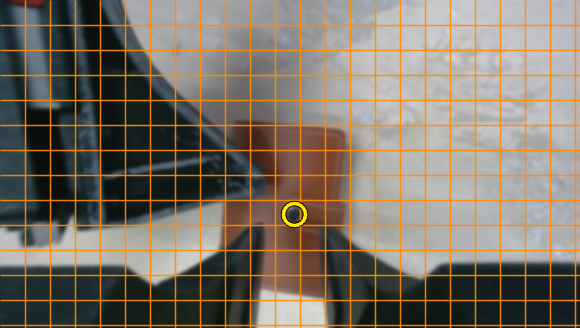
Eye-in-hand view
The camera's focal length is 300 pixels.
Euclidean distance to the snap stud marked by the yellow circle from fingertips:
2.9 centimeters
